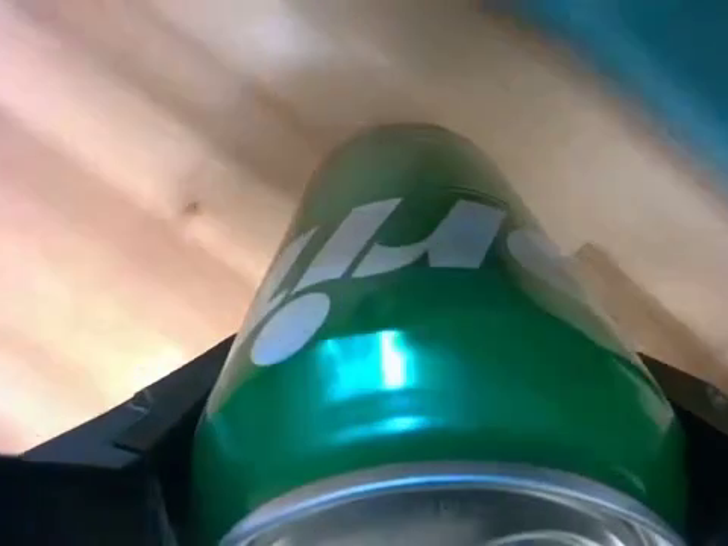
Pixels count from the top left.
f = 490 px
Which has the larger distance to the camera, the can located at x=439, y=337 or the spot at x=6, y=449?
The spot at x=6, y=449, I'd say.
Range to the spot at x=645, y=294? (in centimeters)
Somewhere near 16.6 centimeters.
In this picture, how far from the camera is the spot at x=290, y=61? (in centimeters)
14.1 centimeters or so.
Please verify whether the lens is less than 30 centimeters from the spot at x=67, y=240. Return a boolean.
True
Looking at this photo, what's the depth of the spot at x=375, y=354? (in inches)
It's roughly 2.3 inches from the lens.
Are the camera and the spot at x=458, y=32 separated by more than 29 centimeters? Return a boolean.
False
